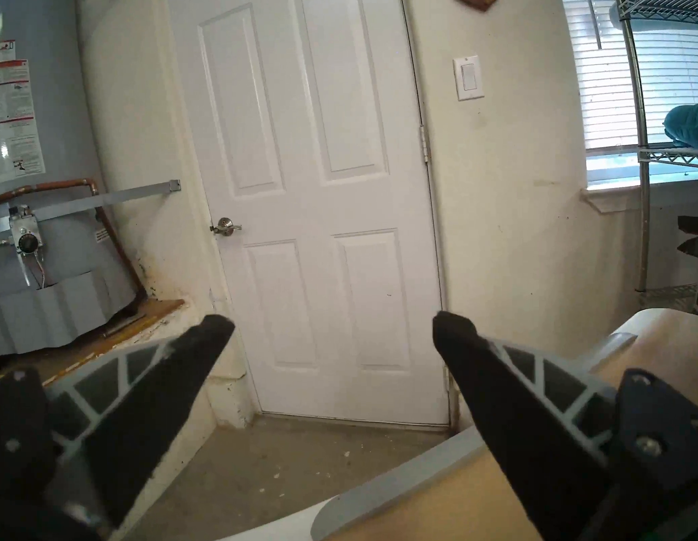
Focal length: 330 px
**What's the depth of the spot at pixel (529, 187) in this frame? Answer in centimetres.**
86.7

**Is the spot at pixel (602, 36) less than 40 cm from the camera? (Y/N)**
N

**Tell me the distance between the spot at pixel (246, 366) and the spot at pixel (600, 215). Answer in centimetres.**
137.6

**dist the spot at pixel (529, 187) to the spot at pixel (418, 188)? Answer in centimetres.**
30.4

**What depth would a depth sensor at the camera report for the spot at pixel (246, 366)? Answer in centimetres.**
139.7

